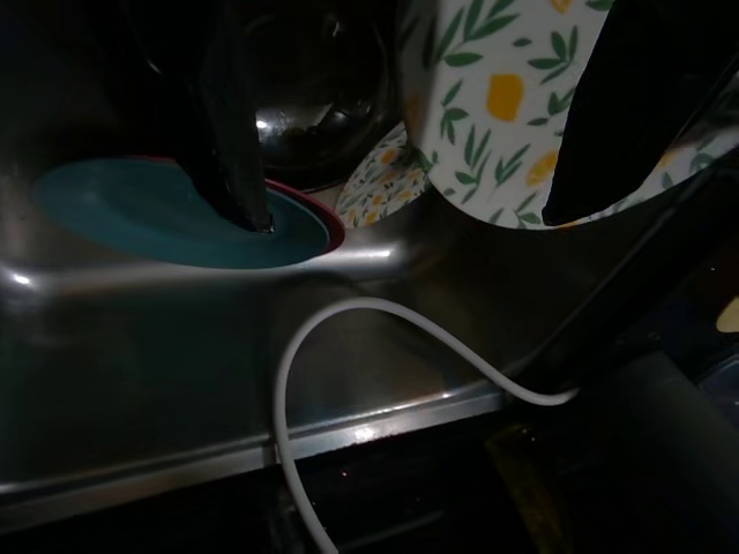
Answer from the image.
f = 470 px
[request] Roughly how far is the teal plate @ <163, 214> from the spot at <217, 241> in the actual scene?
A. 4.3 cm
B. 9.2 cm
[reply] A. 4.3 cm
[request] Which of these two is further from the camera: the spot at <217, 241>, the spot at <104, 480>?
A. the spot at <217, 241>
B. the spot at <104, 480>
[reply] A. the spot at <217, 241>
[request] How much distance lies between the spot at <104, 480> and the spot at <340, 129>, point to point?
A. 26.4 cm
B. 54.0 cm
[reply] A. 26.4 cm
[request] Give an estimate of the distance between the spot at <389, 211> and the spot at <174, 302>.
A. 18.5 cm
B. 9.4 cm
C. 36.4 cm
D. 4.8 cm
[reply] A. 18.5 cm
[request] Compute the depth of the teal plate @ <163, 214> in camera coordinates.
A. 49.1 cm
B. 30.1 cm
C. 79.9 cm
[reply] B. 30.1 cm
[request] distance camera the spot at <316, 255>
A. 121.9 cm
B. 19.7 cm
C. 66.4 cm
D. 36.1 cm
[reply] D. 36.1 cm
